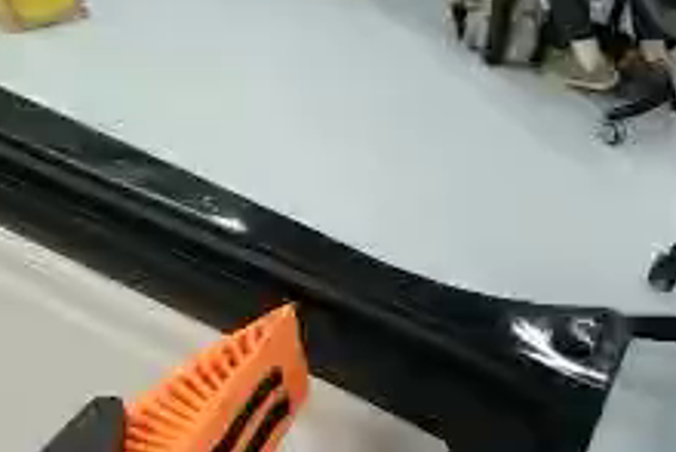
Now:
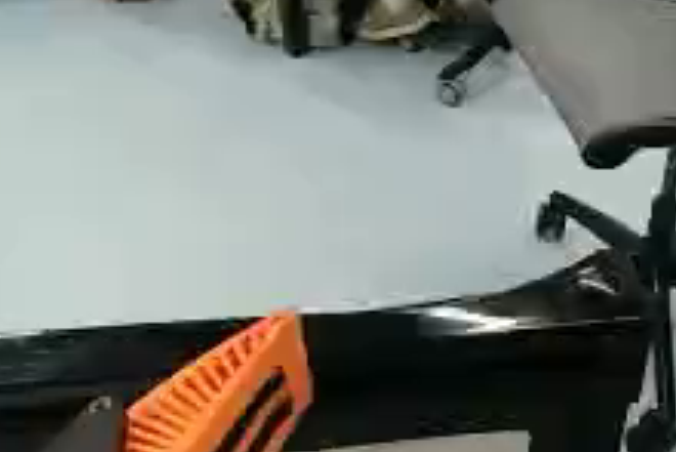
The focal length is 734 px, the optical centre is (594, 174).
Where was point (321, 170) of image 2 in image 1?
[478, 165]
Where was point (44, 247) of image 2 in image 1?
[244, 157]
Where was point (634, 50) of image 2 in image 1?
out of view
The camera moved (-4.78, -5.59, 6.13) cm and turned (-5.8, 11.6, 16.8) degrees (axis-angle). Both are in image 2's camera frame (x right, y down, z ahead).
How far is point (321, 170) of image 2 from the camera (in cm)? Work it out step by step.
In image 1: (478, 165)
Lens distortion: small
Corrected for the turn = (478, 165) rotated by (5.8, -11.6, -16.8) degrees = (311, 147)
Shift in y = 147 - 170 = -23 px
Pixels from centre = 147 - 174 = -27 px
Depth = (focal length * move down - pixels from centre * move ahead) / shift = (734 * (-5.59) - (-27) * 6.13) / (-23) = (-4103.06 - (-165.51)) / (-23) = -3937.55 / (-23) = 171.2 cm
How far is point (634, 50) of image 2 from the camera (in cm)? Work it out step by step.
In image 1: out of view, so can't triangulate
Estimated depth ≈ 104.1 cm
